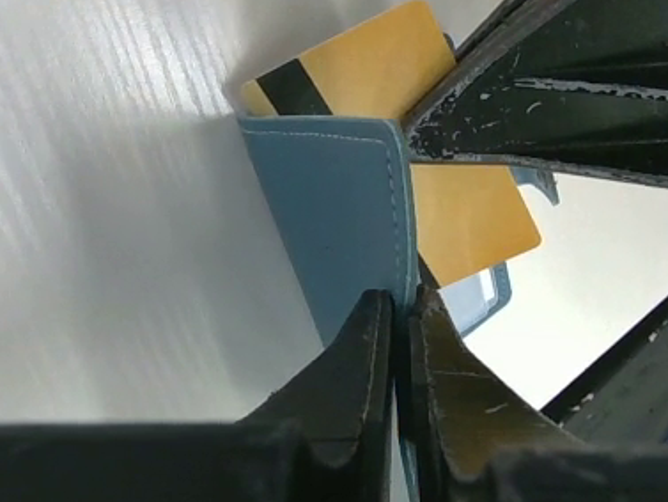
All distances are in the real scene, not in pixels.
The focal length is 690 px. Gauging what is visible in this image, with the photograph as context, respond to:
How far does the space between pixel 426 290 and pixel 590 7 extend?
0.239 ft

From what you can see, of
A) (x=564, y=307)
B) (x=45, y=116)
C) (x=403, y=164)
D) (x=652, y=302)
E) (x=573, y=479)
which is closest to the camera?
(x=573, y=479)

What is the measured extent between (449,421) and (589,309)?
240 millimetres

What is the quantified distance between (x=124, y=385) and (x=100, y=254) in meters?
0.034

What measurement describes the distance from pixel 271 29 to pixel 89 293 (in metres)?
0.083

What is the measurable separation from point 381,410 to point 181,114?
0.114 meters

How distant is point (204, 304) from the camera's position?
189 mm

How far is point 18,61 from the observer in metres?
0.154

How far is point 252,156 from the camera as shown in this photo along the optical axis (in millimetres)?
186

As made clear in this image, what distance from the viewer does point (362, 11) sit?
0.665 feet

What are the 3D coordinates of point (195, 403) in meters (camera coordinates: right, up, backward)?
(-0.037, -0.041, -0.192)

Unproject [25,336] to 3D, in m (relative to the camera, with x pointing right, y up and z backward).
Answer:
(-0.070, -0.019, -0.165)

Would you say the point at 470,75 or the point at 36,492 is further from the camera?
the point at 470,75

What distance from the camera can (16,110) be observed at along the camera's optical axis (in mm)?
155

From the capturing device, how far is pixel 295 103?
0.179 meters

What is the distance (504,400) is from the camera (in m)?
0.087

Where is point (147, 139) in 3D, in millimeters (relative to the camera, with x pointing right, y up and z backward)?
(-45, 27, -173)

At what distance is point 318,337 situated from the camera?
214mm

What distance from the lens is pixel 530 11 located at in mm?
149

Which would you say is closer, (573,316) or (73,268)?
(73,268)

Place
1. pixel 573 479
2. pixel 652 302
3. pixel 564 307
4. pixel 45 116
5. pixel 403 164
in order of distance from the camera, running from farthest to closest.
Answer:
pixel 652 302 > pixel 564 307 > pixel 45 116 > pixel 403 164 > pixel 573 479

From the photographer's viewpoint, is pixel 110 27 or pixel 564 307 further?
pixel 564 307

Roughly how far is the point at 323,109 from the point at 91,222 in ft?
0.206
